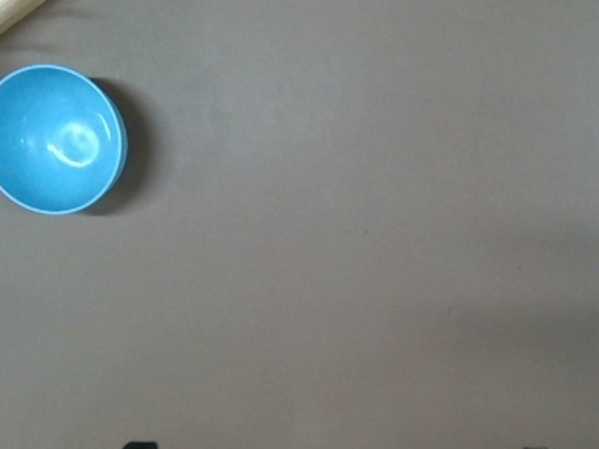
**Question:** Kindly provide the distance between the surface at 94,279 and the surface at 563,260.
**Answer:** I'd say 478 millimeters.

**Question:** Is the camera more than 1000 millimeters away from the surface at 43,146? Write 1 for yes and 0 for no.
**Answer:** 0

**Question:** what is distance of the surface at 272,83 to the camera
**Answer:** 610 millimeters, roughly.

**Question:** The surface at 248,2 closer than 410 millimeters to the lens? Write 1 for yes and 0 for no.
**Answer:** 0

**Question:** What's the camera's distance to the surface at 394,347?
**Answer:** Estimated at 618 millimeters.

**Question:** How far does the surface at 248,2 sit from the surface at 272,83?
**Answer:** I get 79 millimeters.

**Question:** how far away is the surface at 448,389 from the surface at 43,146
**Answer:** Looks like 470 millimeters.

